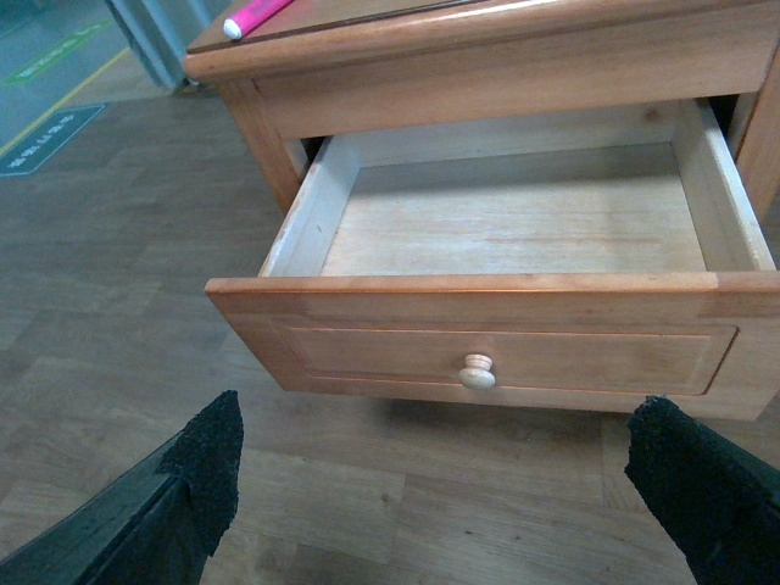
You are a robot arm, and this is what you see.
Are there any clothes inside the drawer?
No
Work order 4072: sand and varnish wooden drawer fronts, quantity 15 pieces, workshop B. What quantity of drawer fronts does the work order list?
15 pieces
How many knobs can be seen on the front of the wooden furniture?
One
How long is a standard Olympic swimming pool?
50 metres
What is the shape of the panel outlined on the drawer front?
Rectangular
How far to the side of the end effector does the drawer at (x=488, y=284) lie in cm? Spell it out.
Right five centimetres
